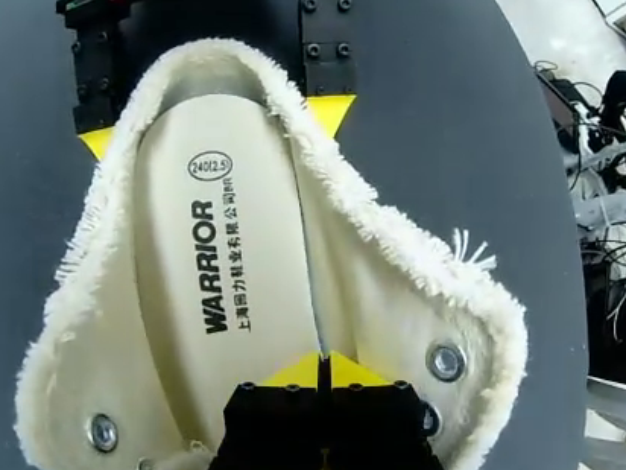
Not the pixel distance, the real one: how far is the spot at (423, 19) from the insole at (216, 277)?
About 21.0 centimetres.

What's the camera depth reading for the insole at (216, 277)?
About 10.6 centimetres.

Camera distance of the spot at (234, 111)?
About 11.3 centimetres.

The spot at (423, 19) — depth?
About 17.7 centimetres.

At what distance from the camera does the spot at (377, 111) appear?
About 16.3 centimetres.

How far into the scene is the spot at (448, 23), counting from the camera?
About 18.1 centimetres.

Find the depth of the spot at (347, 119).
About 15.9 centimetres.

Of the spot at (224, 172) and the spot at (526, 412), which is a longer way from the camera?
The spot at (526, 412).

